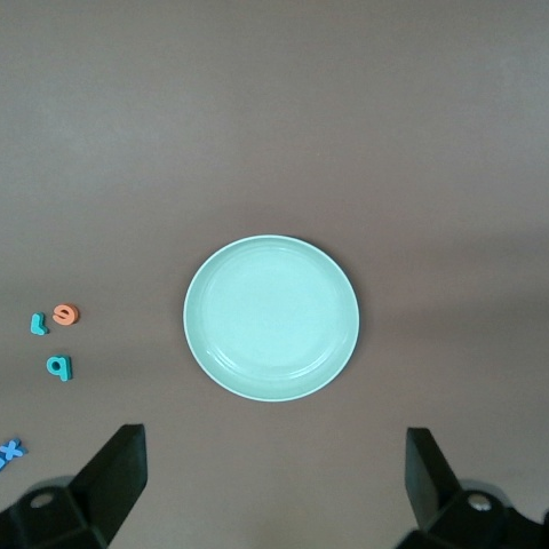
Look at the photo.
Ignoring sideways offset, the blue plate located at [272, 315] is ahead of the fingertips along the gripper's axis by 14 in.
The lateral move that lines the hand up with the blue plate located at [272, 315] is 1 in to the left.
